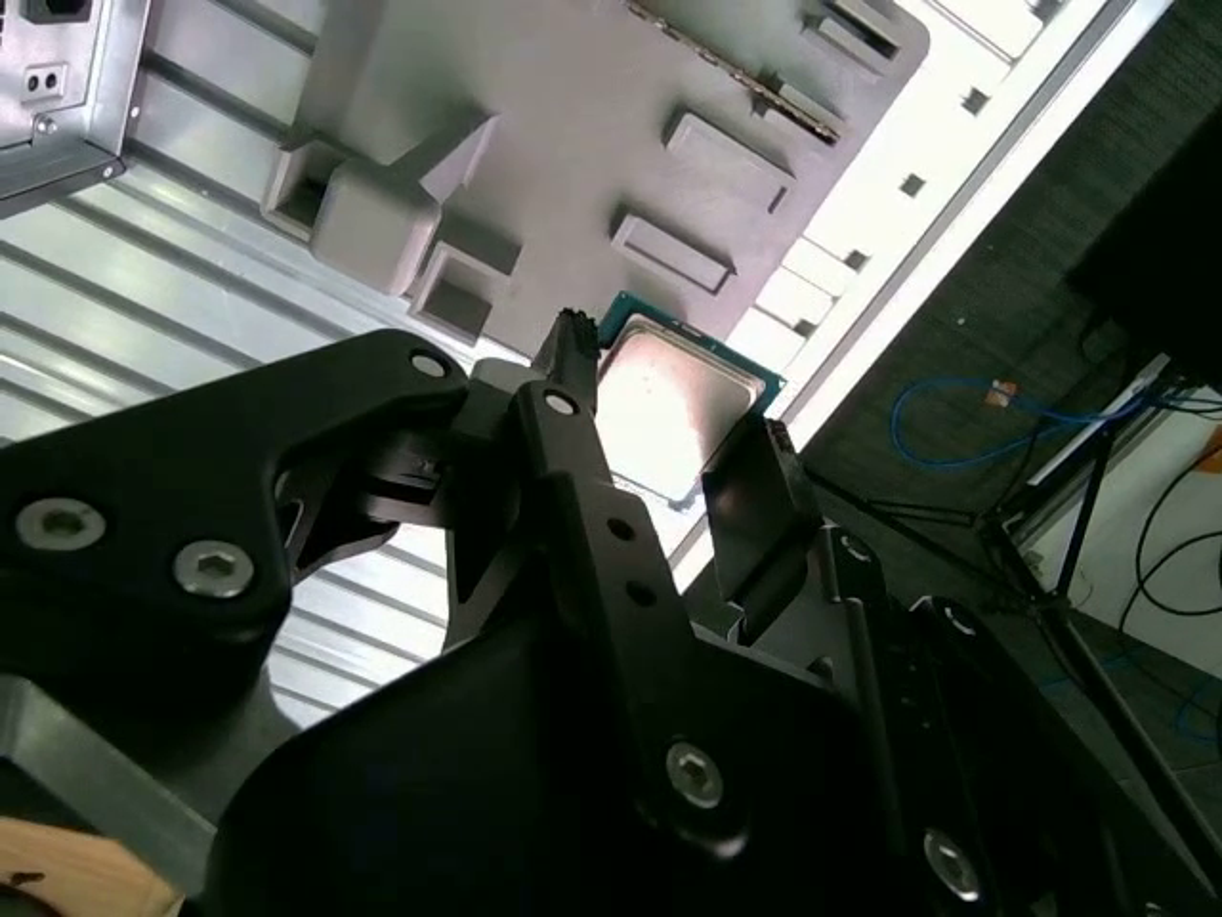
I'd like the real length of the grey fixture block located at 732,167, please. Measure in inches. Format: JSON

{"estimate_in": 2.2}

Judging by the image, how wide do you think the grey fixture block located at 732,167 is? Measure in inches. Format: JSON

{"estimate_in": 0.7}

